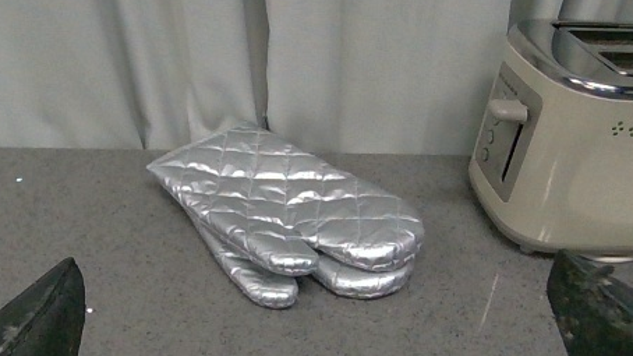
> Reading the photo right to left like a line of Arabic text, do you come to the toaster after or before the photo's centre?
before
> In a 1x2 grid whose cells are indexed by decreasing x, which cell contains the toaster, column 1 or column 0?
column 0
